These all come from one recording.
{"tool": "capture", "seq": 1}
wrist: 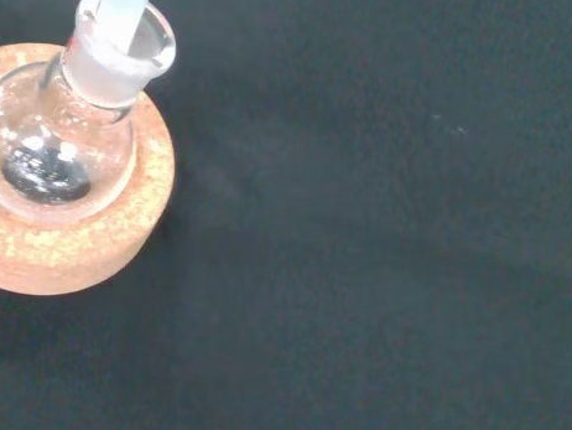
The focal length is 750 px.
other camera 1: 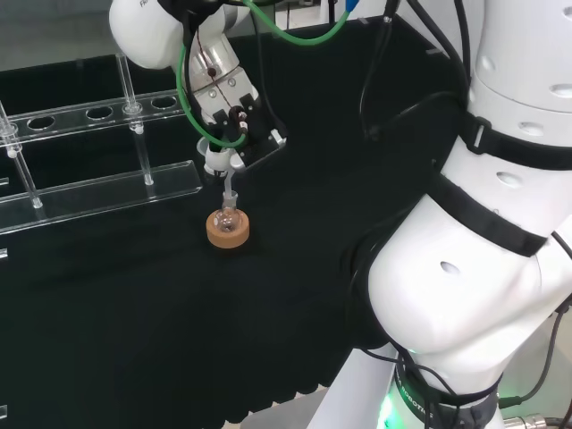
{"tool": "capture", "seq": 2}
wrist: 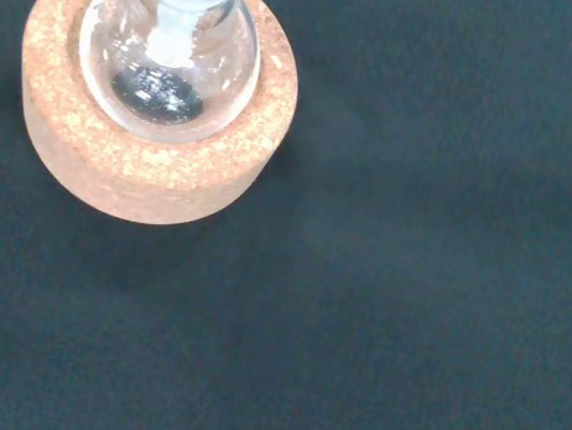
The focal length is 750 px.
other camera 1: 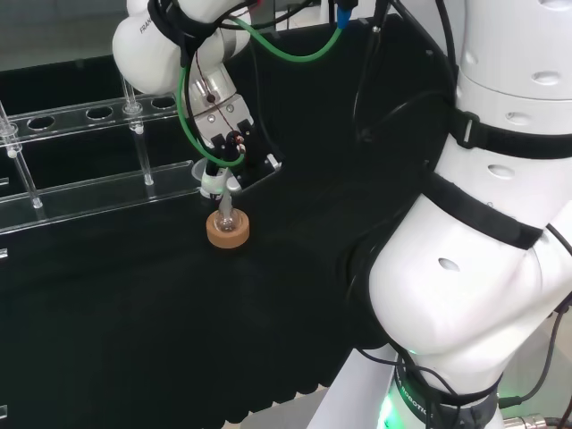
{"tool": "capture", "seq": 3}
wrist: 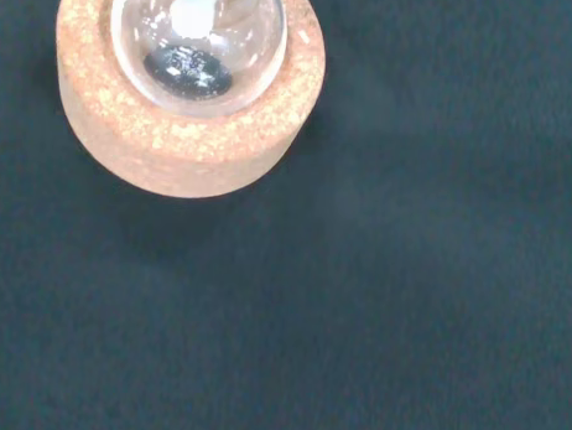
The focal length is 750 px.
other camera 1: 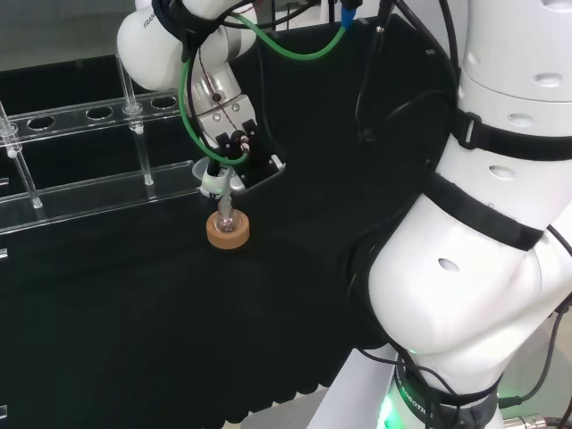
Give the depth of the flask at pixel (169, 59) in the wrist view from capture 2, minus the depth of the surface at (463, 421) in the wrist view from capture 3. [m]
-0.033 m

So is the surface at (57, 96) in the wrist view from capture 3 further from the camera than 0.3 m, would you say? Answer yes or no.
no

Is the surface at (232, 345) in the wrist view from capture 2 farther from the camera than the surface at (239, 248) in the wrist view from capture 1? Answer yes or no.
no

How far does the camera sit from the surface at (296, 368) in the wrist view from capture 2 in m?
~0.226 m

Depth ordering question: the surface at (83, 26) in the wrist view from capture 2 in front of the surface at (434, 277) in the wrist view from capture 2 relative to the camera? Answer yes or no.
yes

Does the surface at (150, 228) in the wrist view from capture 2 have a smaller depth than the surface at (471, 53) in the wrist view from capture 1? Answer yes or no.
yes

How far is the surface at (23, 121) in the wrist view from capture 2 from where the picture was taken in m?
~0.226 m

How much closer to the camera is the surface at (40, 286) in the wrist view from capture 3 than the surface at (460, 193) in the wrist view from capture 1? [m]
0.117 m

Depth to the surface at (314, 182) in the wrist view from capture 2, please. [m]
~0.250 m

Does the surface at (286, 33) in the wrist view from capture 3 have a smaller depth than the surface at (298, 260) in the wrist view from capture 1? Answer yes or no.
yes

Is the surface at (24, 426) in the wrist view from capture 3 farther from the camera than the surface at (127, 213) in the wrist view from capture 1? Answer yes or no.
no

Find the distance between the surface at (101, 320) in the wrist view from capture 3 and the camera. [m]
~0.216 m

